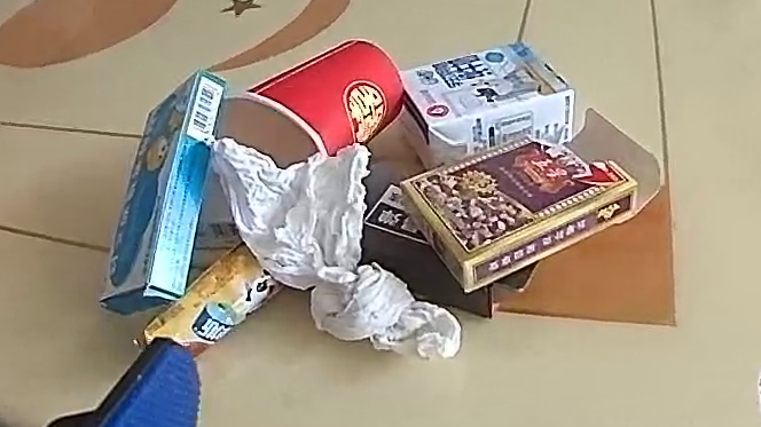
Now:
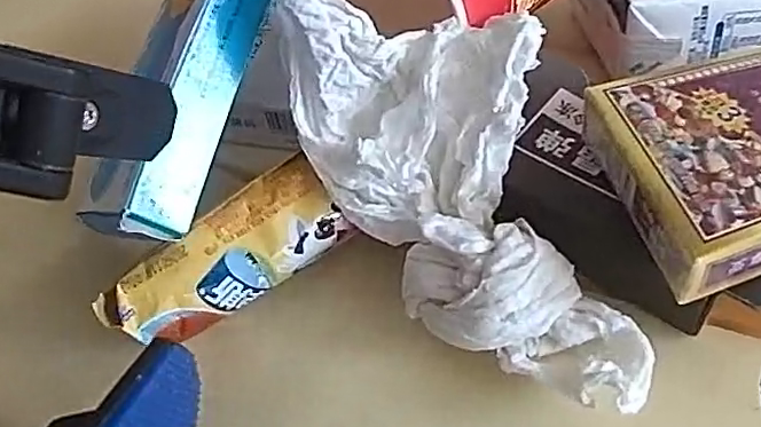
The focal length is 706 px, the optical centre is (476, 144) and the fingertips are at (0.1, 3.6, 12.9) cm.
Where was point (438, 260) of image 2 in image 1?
[329, 291]
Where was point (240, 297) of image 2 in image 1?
[217, 331]
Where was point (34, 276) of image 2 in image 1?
[77, 345]
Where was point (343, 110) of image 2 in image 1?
[263, 214]
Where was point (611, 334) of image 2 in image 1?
[434, 319]
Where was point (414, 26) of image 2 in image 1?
[297, 160]
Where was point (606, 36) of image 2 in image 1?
[422, 146]
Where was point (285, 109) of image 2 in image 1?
[229, 219]
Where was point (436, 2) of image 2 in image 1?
[307, 144]
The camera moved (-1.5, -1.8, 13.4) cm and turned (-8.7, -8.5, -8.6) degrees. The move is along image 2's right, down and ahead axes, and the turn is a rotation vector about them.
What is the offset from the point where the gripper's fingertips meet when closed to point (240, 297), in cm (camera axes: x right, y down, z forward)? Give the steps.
In image 1: (217, 331)
Lens distortion: too large to triangulate
Depth by eye ≈ 17.5 cm
Right of the camera ≈ -6.2 cm
Down from the camera ≈ 4.0 cm
From the fingertips = (right, down, depth) - fingertips = (-6.2, 4.0, 17.5) - (0.1, 3.6, 12.9) = (-6.3, 0.4, 4.6) cm
Between the fingers? no
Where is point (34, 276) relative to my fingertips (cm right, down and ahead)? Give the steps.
In image 1: (77, 345)
Lens distortion: too large to triangulate
Depth by eye ≈ 20.0 cm
Right of the camera ≈ -14.8 cm
Down from the camera ≈ 4.4 cm
From the fingertips = (right, down, depth) - fingertips = (-14.8, 4.4, 20.0) - (0.1, 3.6, 12.9) = (-14.9, 0.8, 7.1) cm
Between the fingers? no
